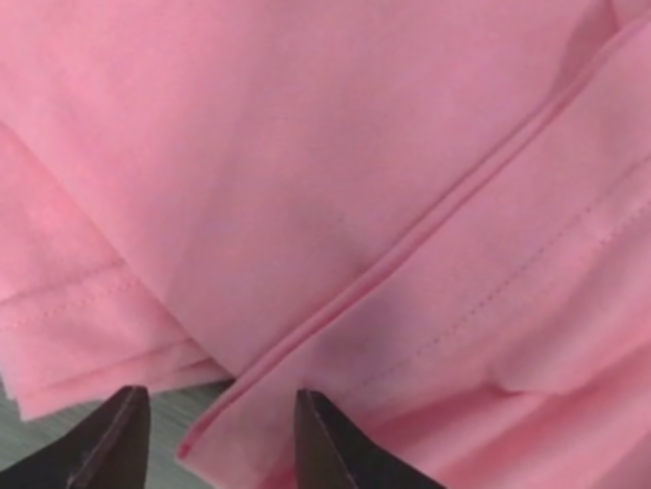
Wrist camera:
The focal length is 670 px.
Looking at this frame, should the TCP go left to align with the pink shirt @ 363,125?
No.
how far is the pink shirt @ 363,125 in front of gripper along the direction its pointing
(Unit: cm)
3.8
